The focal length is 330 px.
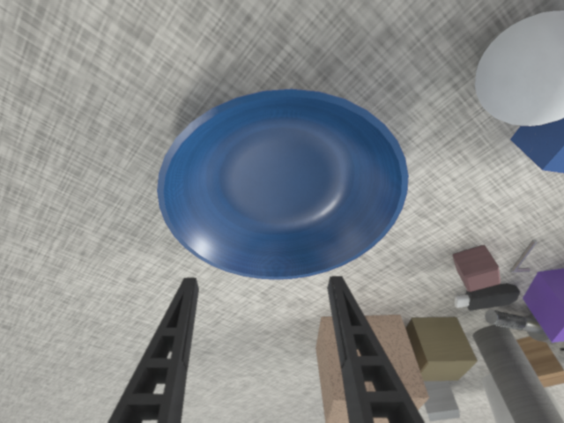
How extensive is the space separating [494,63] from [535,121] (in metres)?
0.03

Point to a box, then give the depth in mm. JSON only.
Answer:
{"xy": [393, 346], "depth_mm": 274}

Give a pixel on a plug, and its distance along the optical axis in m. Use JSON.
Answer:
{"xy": [488, 297], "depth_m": 0.264}

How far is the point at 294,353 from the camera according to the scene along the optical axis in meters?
0.34

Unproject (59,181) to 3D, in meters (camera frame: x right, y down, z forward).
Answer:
(-0.124, -0.016, 0.178)

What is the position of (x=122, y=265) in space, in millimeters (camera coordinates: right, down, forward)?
(-114, 39, 231)

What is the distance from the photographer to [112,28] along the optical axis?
129mm

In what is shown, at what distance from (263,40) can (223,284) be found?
0.573 feet

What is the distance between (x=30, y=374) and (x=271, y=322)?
11.31 inches

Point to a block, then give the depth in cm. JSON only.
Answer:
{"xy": [477, 268], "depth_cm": 22.5}

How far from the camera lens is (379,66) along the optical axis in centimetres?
14.8

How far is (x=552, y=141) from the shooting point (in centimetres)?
15.5

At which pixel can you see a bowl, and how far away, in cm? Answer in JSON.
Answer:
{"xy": [282, 184], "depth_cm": 18.4}

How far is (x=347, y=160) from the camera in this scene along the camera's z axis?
6.84 inches

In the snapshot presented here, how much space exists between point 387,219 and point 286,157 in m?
0.06

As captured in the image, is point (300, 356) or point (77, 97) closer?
point (77, 97)

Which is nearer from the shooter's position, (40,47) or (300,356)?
(40,47)

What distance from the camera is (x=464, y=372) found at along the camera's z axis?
28.6 cm

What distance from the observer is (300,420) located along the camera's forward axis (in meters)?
0.50

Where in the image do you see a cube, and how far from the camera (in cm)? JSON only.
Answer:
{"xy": [440, 348], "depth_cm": 27.9}

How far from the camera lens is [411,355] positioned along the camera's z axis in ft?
0.88

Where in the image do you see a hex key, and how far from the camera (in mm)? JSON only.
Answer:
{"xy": [523, 258], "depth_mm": 244}
